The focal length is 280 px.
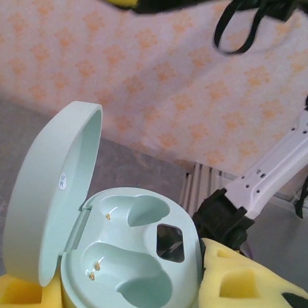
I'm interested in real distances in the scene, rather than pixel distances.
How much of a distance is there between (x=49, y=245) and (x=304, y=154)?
461mm

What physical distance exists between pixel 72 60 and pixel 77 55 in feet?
0.076

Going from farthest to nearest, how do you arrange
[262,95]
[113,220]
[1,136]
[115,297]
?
[262,95], [1,136], [113,220], [115,297]

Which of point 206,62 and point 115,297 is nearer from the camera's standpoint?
point 115,297

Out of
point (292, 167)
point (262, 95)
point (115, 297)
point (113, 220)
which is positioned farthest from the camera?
point (262, 95)

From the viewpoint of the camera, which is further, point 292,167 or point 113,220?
point 292,167

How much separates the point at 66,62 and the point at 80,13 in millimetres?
138

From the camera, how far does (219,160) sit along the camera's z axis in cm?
82.7

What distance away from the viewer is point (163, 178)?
0.735m

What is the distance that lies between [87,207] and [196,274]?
41 mm

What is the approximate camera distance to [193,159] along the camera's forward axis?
0.843 metres

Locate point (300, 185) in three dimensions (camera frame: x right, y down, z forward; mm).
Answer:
(393, 85, 786)

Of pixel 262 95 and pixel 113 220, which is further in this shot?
pixel 262 95

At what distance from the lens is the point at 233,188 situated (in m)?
0.488

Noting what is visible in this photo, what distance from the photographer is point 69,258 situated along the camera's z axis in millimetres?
71

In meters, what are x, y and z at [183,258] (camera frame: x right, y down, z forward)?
(0.009, 0.030, 0.081)

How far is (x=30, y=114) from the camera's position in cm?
78.1

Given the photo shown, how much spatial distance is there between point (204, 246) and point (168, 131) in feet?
2.409

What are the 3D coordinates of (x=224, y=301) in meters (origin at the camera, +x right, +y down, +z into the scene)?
(0.015, 0.032, 0.060)

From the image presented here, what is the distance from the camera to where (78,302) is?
0.061m

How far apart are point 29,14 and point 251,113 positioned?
2.104 ft

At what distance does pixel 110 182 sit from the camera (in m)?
0.657

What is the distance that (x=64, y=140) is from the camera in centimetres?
6.4
